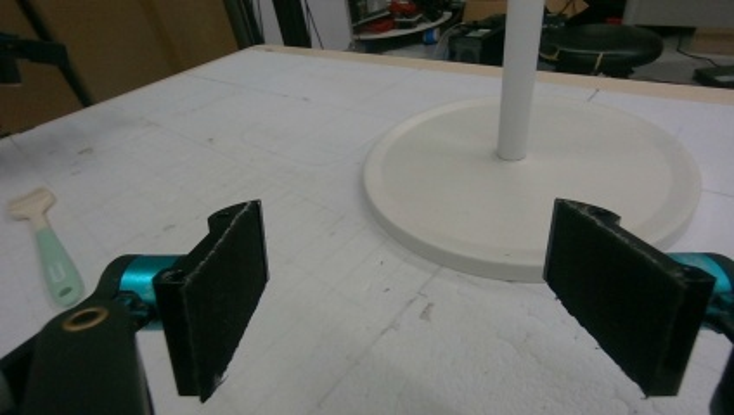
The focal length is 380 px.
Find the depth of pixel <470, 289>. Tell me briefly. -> Estimated at 0.188 m.
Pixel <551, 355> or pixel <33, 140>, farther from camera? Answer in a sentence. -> Pixel <33, 140>, it's more distant.
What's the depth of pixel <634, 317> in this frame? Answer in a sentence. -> I'd estimate 0.073 m.
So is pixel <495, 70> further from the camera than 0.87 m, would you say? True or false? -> false
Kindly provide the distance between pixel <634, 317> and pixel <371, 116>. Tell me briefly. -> Around 0.322 m, point to point.
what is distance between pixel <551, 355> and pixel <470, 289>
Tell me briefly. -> Estimated: 0.046 m.
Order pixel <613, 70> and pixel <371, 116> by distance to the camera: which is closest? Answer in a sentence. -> The closer one is pixel <371, 116>.
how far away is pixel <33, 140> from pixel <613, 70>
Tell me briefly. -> Best guess: 1.201 m.
